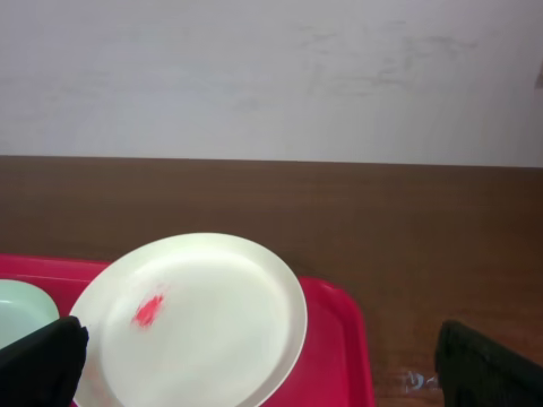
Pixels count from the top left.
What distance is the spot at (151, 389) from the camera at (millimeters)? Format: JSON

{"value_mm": 253}

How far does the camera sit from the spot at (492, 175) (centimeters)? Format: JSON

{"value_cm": 57.4}

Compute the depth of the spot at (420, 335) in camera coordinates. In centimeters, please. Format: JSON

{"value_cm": 30.4}

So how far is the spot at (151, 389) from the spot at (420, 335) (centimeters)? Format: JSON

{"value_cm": 21.4}

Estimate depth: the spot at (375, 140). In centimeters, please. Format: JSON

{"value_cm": 61.0}

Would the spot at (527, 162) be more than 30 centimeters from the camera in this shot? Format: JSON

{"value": true}

